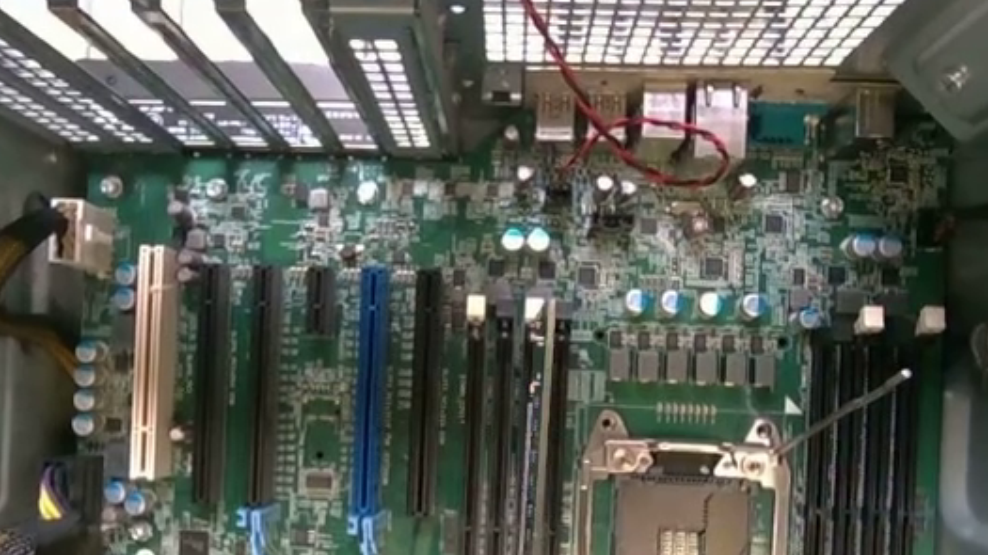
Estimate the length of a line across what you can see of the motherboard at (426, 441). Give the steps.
Real size ≈ 31.9 cm
Edge pixels: (77, 436), (935, 449)
Apparent size = sqrt((935 - 77)^2 + (449 - 436)^2) = 858 px
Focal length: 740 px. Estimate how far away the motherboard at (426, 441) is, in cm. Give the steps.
Distance from the camera = focal length * real size / apparent size = 740 * 31.9 / 858 = 27.5 cm
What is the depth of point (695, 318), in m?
0.273
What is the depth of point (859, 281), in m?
0.269
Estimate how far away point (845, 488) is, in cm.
26.4
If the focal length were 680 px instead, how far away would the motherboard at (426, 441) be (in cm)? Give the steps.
Distance from the camera = focal length * real size / apparent size = 680 * 31.9 / 858 = 25.3 cm
